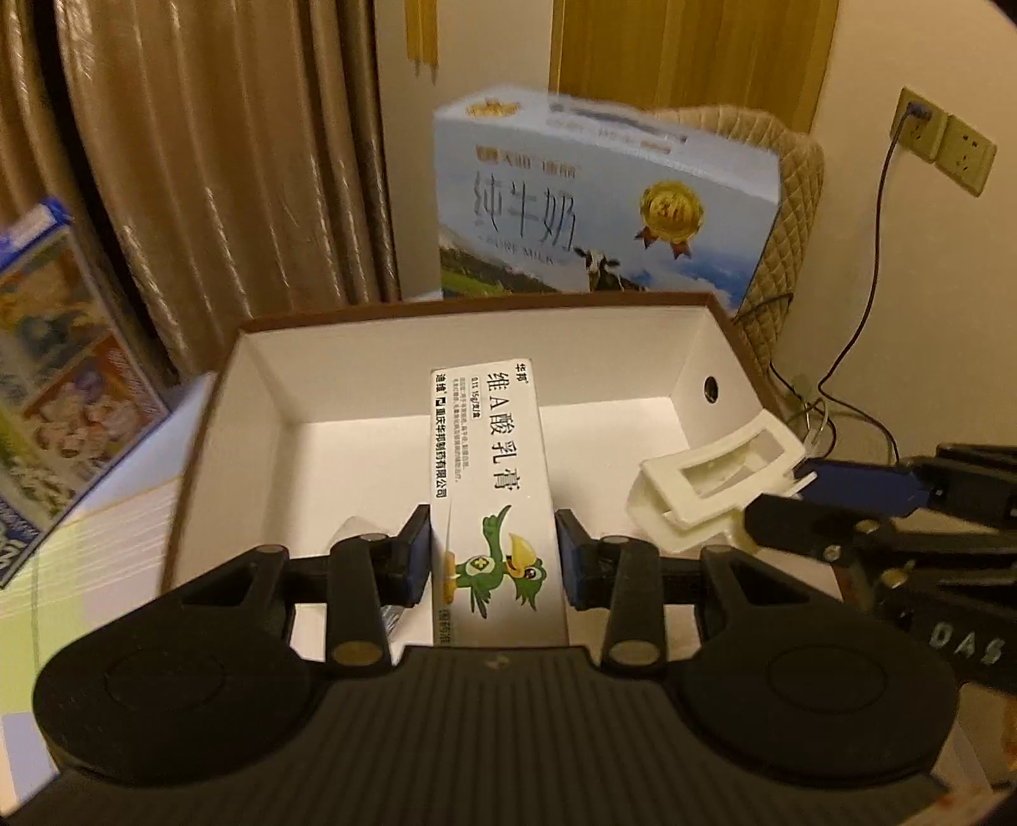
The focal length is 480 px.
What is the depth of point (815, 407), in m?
0.752
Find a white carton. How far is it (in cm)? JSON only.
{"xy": [496, 592], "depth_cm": 12.3}
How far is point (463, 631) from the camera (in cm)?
11.7
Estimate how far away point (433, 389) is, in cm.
17.0
